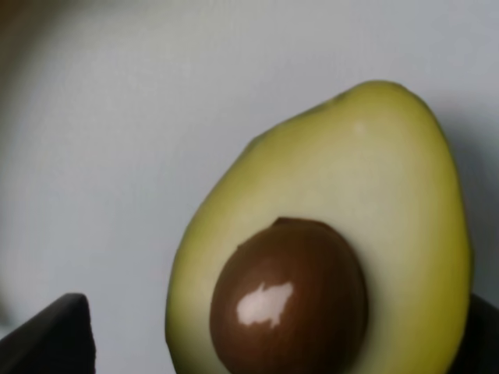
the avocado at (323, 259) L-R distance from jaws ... Right: 0.010 metres
